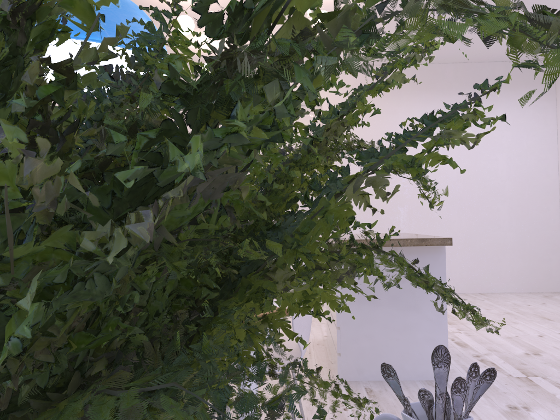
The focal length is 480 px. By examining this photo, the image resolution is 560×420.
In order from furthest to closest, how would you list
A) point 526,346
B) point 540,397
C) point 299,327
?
point 526,346 → point 540,397 → point 299,327

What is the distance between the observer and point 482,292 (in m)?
6.10

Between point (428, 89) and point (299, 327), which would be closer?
point (299, 327)

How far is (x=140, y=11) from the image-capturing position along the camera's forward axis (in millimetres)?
1370

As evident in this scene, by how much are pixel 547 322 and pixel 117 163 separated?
16.1 ft

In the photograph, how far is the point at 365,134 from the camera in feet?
20.3

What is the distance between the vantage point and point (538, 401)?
98.6 inches

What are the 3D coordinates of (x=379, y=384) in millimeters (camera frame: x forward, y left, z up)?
(2809, -575, -1009)

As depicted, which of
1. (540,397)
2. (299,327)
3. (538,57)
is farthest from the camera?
(538,57)

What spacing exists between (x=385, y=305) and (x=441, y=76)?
14.0ft

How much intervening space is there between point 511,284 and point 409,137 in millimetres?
6603

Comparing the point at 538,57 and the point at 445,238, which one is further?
the point at 538,57

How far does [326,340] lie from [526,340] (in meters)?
1.53

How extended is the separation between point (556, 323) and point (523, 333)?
577 millimetres

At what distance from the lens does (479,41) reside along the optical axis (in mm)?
5443

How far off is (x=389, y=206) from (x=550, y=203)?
2.02m

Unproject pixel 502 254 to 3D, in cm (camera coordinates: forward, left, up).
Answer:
(611, -281, -55)

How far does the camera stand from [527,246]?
6100 mm

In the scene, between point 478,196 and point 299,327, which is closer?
point 299,327

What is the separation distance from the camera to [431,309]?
2867 millimetres

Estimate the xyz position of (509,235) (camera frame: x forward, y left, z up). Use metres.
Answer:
(6.11, -2.89, -0.33)

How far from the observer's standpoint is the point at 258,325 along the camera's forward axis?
0.78ft

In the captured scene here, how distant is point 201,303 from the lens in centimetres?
21
